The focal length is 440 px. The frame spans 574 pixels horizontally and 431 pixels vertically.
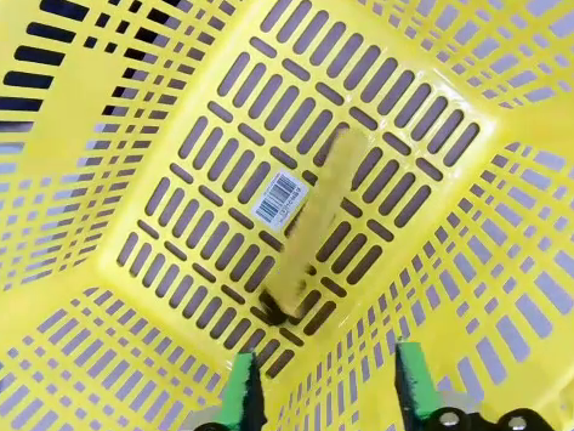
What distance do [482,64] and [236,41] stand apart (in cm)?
16.0

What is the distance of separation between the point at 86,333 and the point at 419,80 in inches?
11.31

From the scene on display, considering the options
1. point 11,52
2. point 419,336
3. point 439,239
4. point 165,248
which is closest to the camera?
point 11,52

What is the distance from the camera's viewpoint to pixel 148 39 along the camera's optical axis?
0.214 metres

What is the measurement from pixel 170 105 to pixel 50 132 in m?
0.100

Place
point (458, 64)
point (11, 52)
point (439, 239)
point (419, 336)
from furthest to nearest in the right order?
point (439, 239), point (458, 64), point (419, 336), point (11, 52)

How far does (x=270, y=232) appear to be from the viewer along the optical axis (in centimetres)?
31.0

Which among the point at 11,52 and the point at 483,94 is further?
the point at 483,94

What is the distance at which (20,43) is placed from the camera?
14.4 cm

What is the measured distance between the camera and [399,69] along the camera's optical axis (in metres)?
0.270

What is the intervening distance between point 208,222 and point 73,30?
0.587 feet

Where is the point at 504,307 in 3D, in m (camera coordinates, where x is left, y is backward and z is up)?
(-0.090, -0.164, -0.037)

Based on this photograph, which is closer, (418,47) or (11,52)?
(11,52)

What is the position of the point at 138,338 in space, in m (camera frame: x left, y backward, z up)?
(0.113, -0.312, -0.092)

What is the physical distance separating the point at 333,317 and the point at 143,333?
0.146 metres

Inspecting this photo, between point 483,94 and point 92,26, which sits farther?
point 483,94

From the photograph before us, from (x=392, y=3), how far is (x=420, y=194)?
12.7cm

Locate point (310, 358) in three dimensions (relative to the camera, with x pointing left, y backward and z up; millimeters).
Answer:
(-17, -320, -108)

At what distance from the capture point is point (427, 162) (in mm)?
281

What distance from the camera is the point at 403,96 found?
0.273m

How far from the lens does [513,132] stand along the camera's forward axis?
0.244 m

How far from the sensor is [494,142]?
0.263 m

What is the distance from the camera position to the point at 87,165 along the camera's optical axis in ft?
0.810
